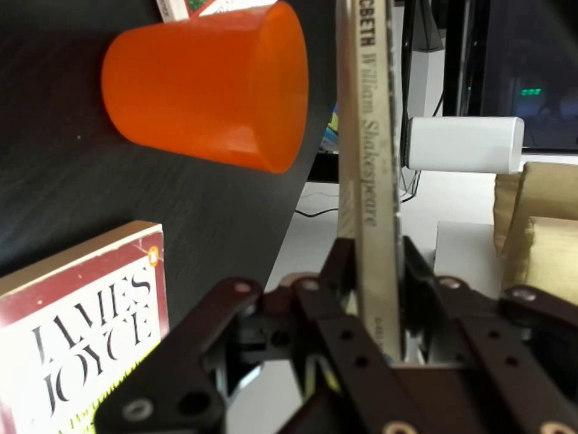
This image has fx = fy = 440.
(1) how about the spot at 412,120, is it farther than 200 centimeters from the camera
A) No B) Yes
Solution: A
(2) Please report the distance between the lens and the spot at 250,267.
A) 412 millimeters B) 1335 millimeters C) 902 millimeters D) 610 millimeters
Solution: A
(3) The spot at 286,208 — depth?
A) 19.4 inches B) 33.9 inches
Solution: A
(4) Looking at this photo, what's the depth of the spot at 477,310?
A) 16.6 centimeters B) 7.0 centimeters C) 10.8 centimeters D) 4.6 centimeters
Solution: C
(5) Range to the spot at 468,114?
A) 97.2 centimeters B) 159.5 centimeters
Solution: A
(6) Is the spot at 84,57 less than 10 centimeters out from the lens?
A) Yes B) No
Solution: B
